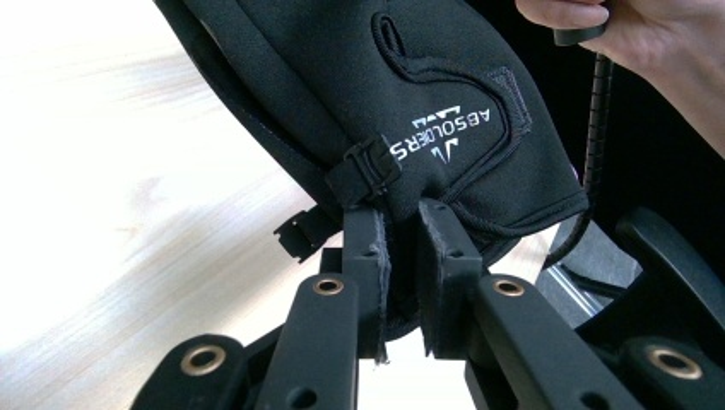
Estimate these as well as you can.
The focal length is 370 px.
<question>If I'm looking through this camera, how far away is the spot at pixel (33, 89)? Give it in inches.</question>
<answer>around 8.7 in</answer>
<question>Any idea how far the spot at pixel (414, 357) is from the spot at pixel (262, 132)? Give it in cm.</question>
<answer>around 20.7 cm</answer>
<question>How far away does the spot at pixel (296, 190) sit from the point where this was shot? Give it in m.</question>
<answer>around 0.272 m</answer>
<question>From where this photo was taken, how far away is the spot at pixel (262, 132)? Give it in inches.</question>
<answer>around 3.7 in</answer>
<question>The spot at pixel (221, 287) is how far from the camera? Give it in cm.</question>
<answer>around 21.6 cm</answer>
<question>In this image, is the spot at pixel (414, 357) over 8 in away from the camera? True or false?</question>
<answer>true</answer>
